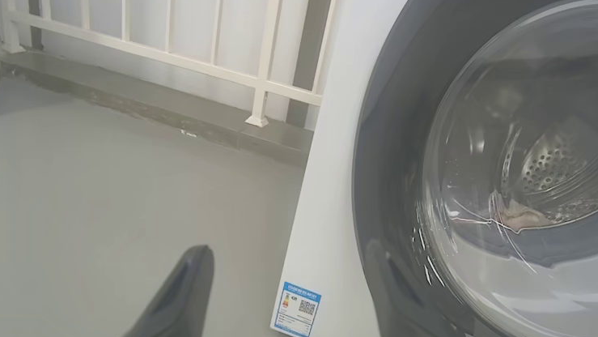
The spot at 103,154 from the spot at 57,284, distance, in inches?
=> 22.2 in
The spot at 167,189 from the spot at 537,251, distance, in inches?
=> 34.3 in
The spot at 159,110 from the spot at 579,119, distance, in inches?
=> 51.0 in
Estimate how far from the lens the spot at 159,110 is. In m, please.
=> 1.441 m
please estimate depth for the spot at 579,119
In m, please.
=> 0.468 m
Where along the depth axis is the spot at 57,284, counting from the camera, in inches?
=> 27.6 in
